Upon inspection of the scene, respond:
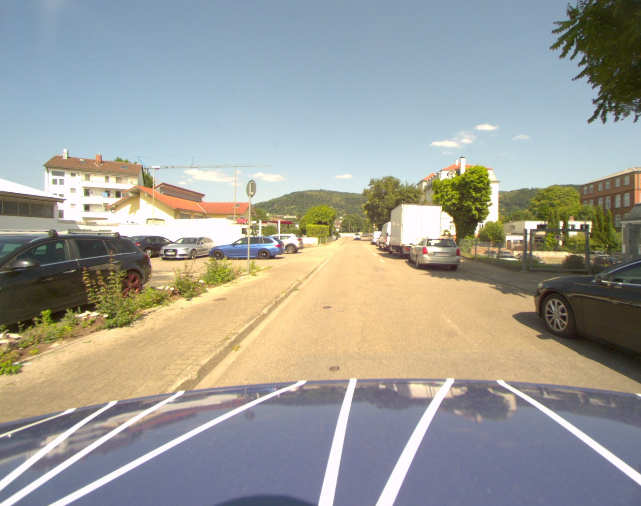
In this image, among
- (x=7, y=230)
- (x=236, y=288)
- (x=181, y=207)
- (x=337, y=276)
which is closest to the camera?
(x=236, y=288)

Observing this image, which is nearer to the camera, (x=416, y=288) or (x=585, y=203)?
(x=416, y=288)

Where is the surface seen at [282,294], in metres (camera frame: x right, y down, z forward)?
(-0.93, 1.09, 7.94)

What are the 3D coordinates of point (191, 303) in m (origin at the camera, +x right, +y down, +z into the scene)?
(-2.93, 1.16, 7.20)

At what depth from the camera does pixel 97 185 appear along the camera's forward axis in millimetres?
56733

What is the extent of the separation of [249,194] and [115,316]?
5645 millimetres

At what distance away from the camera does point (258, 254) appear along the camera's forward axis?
17.9 meters

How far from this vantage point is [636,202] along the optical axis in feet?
167

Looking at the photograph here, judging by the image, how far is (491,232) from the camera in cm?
5495

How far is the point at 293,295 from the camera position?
8154 millimetres

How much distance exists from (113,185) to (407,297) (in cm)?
6527

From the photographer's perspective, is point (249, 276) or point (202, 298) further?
point (249, 276)

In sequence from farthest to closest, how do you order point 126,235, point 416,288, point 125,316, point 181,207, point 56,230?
point 181,207 > point 126,235 > point 56,230 > point 416,288 > point 125,316

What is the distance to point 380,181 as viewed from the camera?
201 feet

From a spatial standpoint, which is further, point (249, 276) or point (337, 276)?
point (337, 276)

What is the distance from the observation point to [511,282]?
10885 mm

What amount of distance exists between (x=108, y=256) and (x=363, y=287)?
6.96 meters

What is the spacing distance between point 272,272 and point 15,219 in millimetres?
15691

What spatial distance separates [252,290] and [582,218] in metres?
78.6

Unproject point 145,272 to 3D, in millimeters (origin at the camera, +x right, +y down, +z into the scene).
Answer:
(-4082, 444, 7436)

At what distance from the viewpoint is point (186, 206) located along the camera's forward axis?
4830cm

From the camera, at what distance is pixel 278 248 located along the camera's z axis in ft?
58.9

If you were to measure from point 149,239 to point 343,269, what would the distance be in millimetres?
13690
